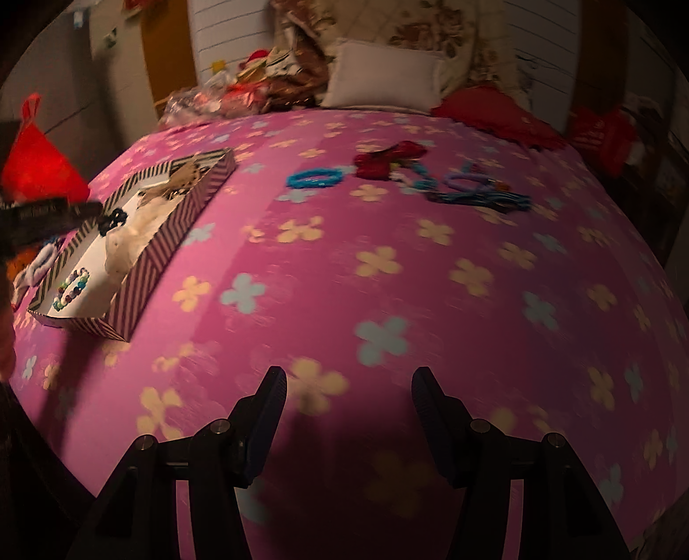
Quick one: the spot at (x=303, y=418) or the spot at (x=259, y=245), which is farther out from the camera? The spot at (x=259, y=245).
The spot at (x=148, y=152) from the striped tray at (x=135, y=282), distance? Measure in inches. 25.3 inches.
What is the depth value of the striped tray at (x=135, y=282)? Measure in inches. 7.9 inches.
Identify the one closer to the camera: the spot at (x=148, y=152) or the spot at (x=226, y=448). The spot at (x=226, y=448).
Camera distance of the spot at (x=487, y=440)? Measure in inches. 2.4 inches.
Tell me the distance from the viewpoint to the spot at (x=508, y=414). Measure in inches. 5.3 inches.
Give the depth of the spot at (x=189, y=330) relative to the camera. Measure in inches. 7.4 inches.
